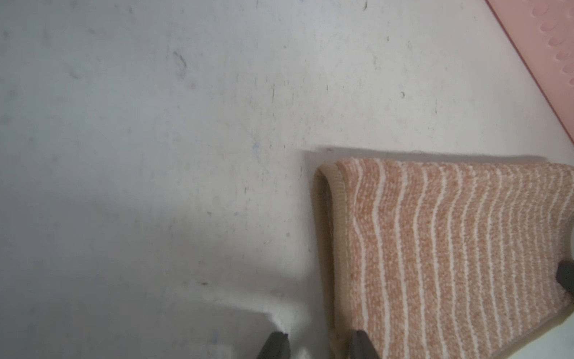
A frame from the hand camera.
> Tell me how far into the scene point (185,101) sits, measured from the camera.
0.090 m
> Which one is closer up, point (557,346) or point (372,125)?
point (372,125)
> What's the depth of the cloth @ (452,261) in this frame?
0.131 m
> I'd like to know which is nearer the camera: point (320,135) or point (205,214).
point (205,214)
